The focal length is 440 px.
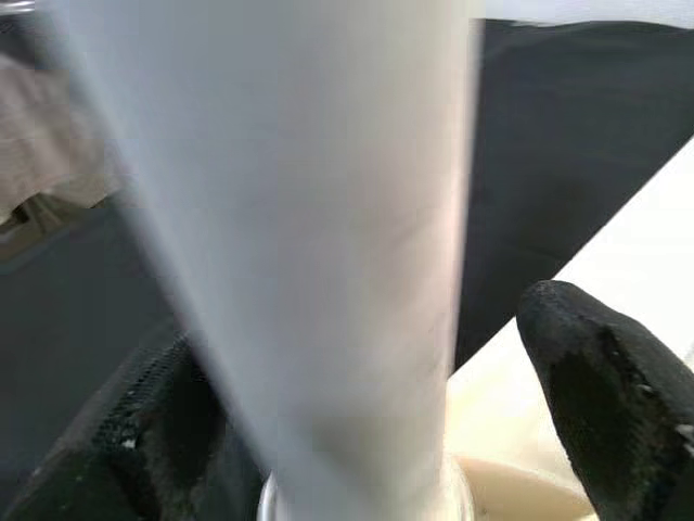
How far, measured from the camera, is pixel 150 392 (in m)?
0.066

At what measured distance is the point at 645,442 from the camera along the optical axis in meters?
0.061

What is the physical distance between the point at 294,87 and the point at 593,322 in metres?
0.062

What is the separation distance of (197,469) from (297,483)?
0.059 feet

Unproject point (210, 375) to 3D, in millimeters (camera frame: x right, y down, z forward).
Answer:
(-23, 20, 73)

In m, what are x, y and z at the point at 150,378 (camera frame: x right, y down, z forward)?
(-0.031, 0.019, 0.069)

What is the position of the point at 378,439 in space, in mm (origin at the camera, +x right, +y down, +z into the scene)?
(5, 30, 72)

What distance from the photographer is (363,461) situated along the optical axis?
7.5cm

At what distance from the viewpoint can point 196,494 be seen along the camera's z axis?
7.0cm

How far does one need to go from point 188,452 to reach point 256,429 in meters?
0.011

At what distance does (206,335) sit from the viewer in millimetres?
68

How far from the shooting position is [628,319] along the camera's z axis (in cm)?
7.5

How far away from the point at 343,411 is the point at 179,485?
28mm

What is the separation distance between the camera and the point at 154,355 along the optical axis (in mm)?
73

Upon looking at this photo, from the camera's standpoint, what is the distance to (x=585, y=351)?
0.073 meters

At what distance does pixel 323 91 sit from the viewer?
4.5cm

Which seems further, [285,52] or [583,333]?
[583,333]
